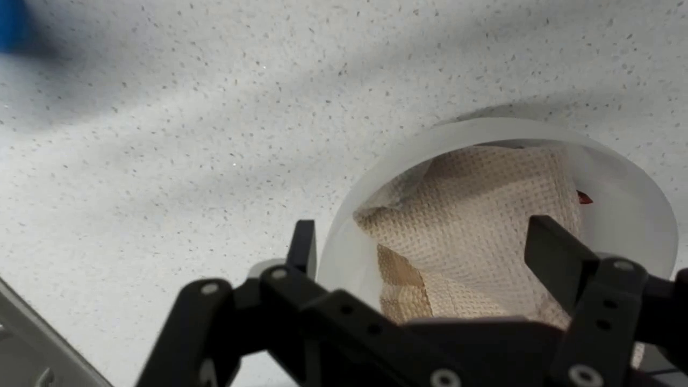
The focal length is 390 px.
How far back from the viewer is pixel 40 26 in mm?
233

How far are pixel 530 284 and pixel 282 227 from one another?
0.177 metres

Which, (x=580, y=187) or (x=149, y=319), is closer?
(x=580, y=187)

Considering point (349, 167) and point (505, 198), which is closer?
point (505, 198)

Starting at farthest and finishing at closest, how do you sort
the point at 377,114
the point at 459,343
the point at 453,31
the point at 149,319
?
the point at 149,319, the point at 377,114, the point at 453,31, the point at 459,343

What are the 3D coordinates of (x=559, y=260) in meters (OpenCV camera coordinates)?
(0.074, 0.023, 0.137)

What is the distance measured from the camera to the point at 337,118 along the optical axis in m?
0.259

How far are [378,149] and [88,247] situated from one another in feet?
0.815

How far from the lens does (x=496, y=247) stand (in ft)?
0.778

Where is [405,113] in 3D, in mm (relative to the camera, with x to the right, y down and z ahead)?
(38, -53, 256)

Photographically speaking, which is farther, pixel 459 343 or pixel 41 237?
pixel 41 237

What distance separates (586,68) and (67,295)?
441 millimetres

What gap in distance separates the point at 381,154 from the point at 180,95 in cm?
13.6

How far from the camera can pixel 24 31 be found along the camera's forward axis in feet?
0.770

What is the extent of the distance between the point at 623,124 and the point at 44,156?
394mm

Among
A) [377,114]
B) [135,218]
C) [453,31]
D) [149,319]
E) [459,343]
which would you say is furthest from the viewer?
[149,319]

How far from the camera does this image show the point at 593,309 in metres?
0.092

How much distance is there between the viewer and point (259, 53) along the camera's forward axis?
0.239 m

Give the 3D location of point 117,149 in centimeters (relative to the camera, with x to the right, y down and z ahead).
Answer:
(-15.9, -3.1, 27.4)

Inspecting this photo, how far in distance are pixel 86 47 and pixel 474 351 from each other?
0.885 feet

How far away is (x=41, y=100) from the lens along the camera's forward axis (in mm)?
258

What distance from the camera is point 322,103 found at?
0.254 m

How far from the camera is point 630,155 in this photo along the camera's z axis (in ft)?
0.880
